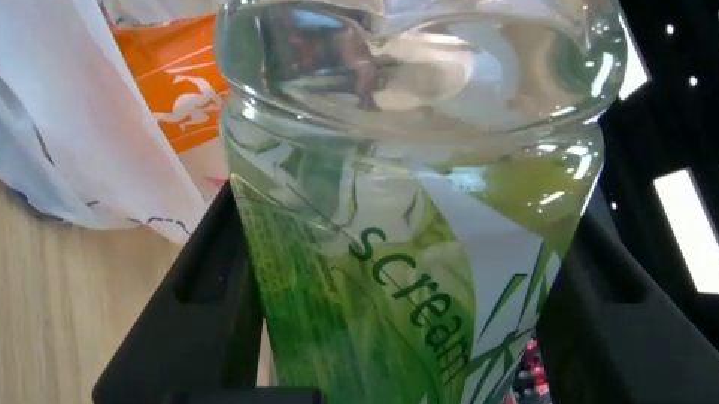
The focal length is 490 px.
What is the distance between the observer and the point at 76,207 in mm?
196

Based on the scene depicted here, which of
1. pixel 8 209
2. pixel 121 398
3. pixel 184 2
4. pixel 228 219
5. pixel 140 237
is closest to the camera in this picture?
pixel 121 398

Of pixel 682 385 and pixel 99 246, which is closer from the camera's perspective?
pixel 682 385

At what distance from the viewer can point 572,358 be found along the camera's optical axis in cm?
8.4

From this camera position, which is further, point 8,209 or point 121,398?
point 8,209

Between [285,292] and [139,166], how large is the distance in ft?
0.469

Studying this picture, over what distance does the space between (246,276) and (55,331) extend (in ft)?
0.479

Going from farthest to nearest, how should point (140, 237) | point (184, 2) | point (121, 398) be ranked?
point (184, 2)
point (140, 237)
point (121, 398)

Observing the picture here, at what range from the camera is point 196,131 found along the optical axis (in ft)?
0.781

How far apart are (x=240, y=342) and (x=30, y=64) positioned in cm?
14.2

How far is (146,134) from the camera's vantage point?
19.6 centimetres

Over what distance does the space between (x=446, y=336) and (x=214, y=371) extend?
3.7 cm

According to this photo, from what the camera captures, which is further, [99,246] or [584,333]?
[99,246]

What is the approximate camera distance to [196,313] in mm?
79

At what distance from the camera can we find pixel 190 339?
7.5 centimetres

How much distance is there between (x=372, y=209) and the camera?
0.238 feet

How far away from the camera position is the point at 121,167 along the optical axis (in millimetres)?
195

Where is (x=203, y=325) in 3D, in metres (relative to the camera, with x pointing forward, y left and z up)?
(0.077, 0.024, -0.019)

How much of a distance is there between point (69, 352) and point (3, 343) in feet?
0.102

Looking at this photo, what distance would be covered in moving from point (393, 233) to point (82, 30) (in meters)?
0.153

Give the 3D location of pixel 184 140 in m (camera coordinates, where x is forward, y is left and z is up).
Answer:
(0.241, 0.087, 0.030)

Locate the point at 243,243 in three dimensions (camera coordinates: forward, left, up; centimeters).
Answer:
(9.4, 2.2, -0.8)

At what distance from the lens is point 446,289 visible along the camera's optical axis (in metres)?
0.077
